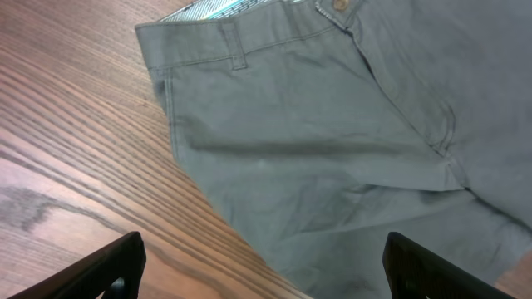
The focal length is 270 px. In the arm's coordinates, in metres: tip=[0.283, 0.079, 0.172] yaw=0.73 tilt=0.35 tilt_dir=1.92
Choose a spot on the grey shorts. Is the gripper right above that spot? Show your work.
Grey shorts: pixel (347, 111)
Spot straight below the gripper: (242, 161)
Error right in the image ≈ 0.113 m
Error up in the image ≈ 0.049 m
Image right, in the arm's axes = (cos(yaw), sin(yaw)) = (cos(0.73), sin(0.73)) = (0.745, 0.667)
Image up, in the arm's axes = (-sin(yaw), cos(yaw)) = (-0.667, 0.745)
Move = error right × image right + error up × image up = 0.113 × (0.745, 0.667) + 0.049 × (-0.667, 0.745) = (0.052, 0.112) m
Target = tip + move = (0.283, 0.079) + (0.052, 0.112) = (0.335, 0.191) m
Distance to move = √(0.052² + 0.112²) = 0.123 m
Lined up (within 0.02 m)? 0.123 ≥ 0.02, so no
